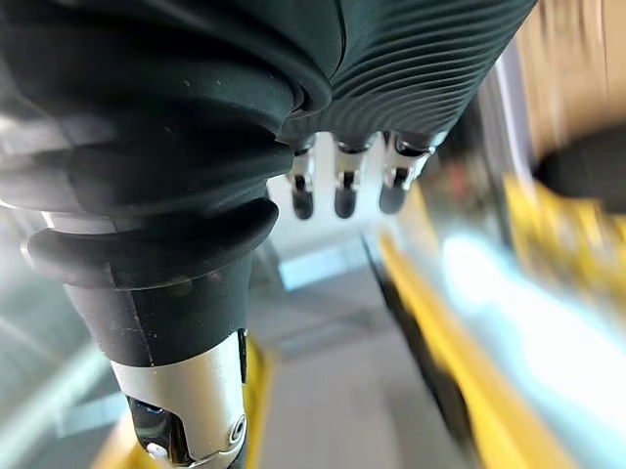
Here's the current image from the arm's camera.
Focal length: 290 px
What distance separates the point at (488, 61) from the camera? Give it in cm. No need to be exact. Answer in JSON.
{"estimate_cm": 8}
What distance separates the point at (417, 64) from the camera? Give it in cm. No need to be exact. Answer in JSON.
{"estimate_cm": 8}
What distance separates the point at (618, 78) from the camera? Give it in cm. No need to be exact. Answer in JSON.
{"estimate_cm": 27}
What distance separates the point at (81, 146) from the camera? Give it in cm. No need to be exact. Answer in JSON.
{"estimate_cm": 5}
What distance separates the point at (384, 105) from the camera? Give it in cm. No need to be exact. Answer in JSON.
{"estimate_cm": 9}
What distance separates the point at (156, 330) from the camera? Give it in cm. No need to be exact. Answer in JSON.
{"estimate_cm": 8}
